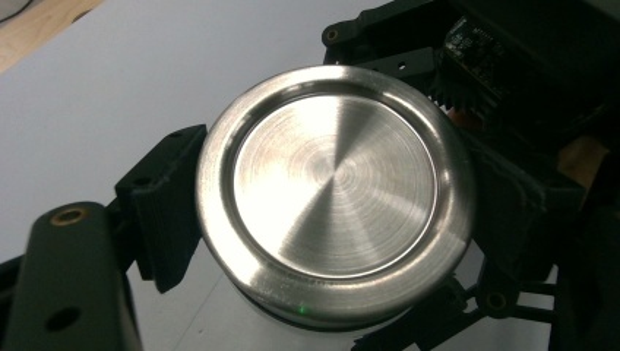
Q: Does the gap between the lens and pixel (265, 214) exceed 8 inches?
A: No
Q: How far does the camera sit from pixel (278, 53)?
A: 12.7 inches
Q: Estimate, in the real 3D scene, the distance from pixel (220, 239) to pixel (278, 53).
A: 11.2 inches
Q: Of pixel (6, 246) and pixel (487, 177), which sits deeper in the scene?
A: Pixel (6, 246)
